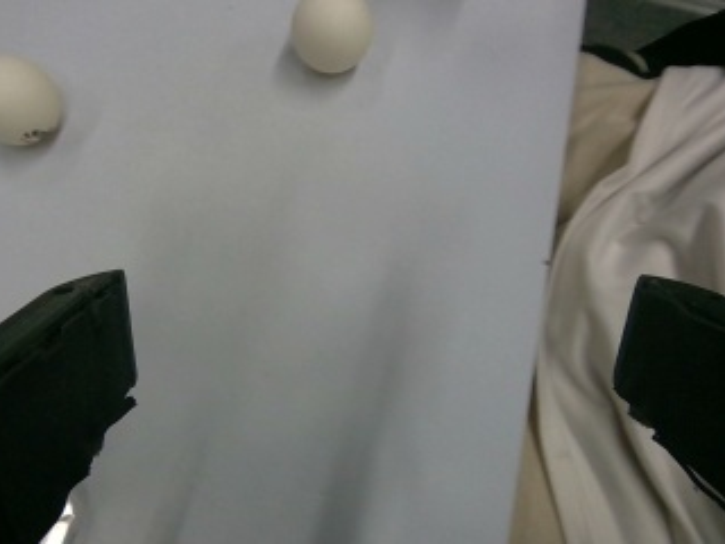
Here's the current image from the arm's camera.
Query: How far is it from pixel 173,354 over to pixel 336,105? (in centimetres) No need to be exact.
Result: 15 centimetres
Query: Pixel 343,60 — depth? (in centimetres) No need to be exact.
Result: 24 centimetres
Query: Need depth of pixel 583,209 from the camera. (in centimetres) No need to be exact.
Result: 28 centimetres
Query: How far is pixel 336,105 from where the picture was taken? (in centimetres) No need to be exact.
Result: 25 centimetres
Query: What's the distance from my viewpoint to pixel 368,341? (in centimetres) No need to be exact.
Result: 21 centimetres
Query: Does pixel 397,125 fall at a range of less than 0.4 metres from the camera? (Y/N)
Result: Y
